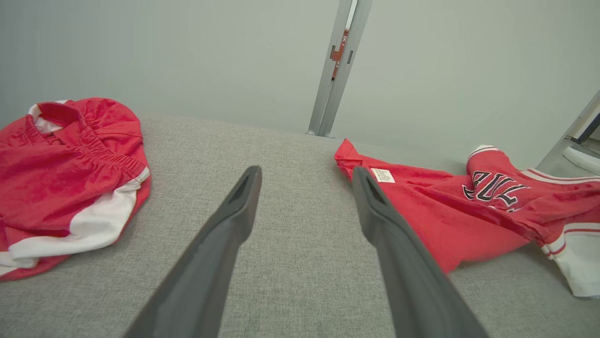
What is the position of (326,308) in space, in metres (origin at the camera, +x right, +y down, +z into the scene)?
(0.020, 0.114, 0.174)

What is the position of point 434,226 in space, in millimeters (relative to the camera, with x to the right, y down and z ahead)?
(152, 74, 254)

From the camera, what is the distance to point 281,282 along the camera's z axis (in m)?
0.183

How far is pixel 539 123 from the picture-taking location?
2.723 feet

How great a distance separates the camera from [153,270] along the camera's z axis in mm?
171

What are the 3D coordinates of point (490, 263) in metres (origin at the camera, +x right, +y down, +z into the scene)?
(0.209, 0.114, 0.242)

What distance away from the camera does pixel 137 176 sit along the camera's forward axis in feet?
0.690

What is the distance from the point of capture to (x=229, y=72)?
64.0cm

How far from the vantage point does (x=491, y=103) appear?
30.17 inches

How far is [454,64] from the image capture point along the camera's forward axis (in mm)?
684

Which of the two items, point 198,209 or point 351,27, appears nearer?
point 198,209

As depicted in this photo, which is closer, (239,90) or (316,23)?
(316,23)

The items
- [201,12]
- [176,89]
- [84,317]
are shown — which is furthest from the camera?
[176,89]

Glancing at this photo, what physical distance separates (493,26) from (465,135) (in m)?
0.353

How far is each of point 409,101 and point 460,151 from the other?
330 millimetres

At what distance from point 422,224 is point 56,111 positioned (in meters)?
0.452

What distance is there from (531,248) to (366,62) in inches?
22.06

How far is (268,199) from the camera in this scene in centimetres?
25.4

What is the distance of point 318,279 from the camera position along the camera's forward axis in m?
0.192

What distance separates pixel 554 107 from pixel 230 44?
1.148 meters

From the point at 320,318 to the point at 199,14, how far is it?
26.61 inches

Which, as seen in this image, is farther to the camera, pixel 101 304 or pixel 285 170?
pixel 285 170

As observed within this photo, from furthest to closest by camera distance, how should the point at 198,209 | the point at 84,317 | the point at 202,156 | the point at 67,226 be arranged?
1. the point at 202,156
2. the point at 198,209
3. the point at 67,226
4. the point at 84,317
